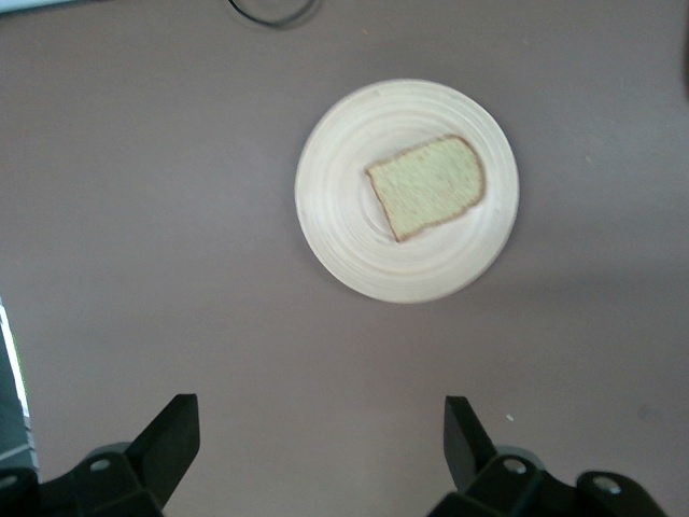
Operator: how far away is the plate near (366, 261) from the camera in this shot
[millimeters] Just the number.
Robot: 616
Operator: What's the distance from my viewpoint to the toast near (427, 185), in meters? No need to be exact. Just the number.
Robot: 0.58
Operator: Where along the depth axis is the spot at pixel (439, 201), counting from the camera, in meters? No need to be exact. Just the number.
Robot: 0.58
